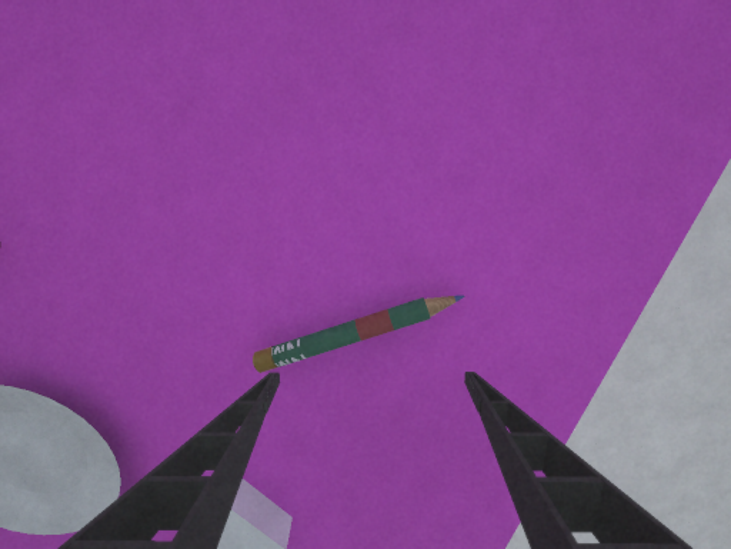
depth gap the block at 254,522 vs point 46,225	0.052 meters
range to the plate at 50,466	0.266 meters
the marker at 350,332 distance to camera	0.220 meters
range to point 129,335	0.234 meters
